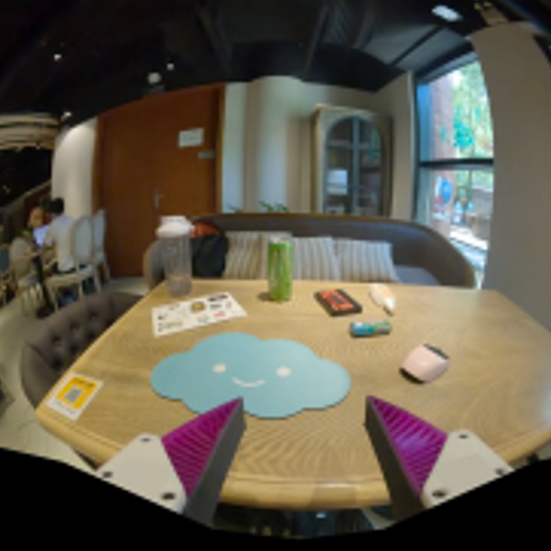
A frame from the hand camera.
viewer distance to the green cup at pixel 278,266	64 centimetres
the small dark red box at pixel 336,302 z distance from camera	62 centimetres
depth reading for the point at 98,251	274 centimetres
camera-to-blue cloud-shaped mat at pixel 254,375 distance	40 centimetres
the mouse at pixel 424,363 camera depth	36 centimetres
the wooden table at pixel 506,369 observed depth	34 centimetres
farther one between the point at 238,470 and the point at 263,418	the point at 263,418
